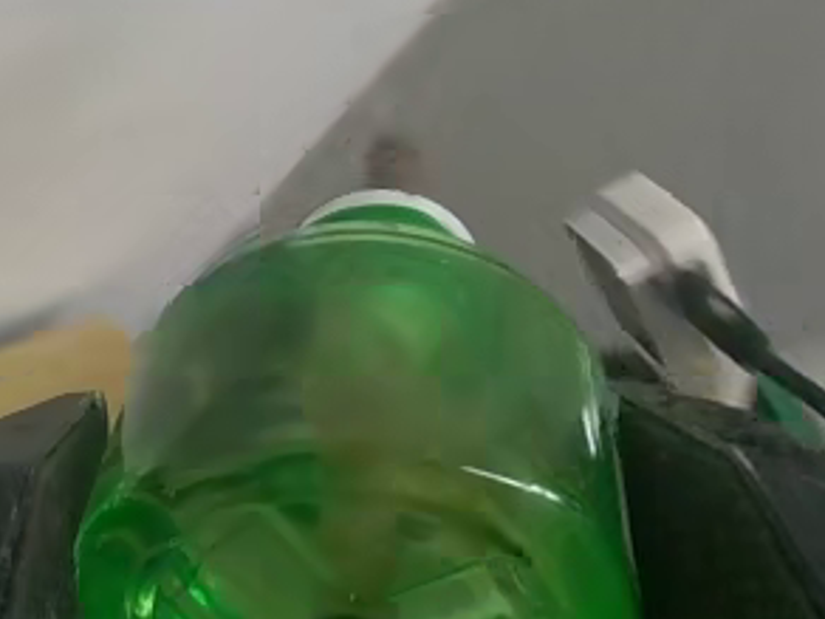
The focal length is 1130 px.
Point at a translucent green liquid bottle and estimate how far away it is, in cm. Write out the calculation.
Pixel: (357, 583)
Edge pixels: (81, 534), (614, 467)
Size in the image = sqrt((614 - 81)^2 + (534 - 467)^2) = 537 px
Physical size: about 4.0 cm
Distance = focal length * physical size / size in the image = 1130 * 4.0 / 537 = 8.4 cm
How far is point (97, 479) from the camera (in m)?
0.09
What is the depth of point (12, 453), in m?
0.08
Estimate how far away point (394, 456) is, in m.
0.08
